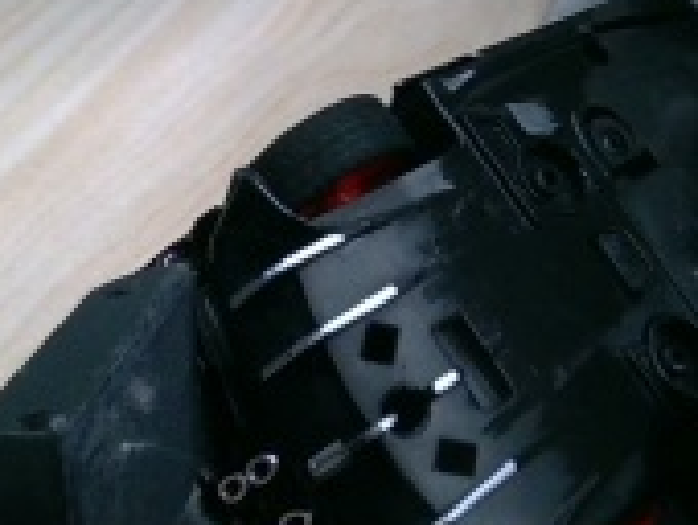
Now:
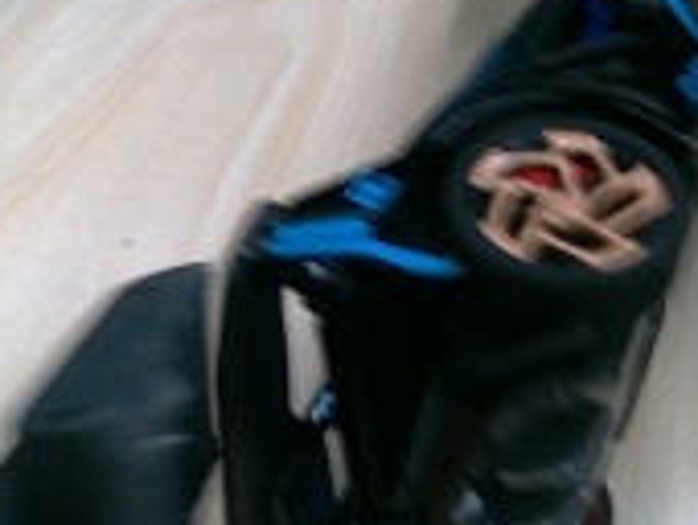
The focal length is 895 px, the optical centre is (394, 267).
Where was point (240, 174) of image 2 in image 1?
hidden
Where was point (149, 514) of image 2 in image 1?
on the gripper
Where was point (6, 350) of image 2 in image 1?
hidden
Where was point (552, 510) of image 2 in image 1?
on the gripper
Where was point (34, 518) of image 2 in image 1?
on the gripper
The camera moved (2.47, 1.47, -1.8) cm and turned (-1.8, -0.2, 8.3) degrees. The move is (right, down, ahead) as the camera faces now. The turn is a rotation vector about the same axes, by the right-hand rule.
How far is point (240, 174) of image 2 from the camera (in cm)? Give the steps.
Match in image 1: hidden, so can't triangulate
Depth ≈ 17.0 cm
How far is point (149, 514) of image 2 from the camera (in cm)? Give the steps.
Match in image 1: it moves with the camera, so can't triangulate
Depth ≈ 7.0 cm
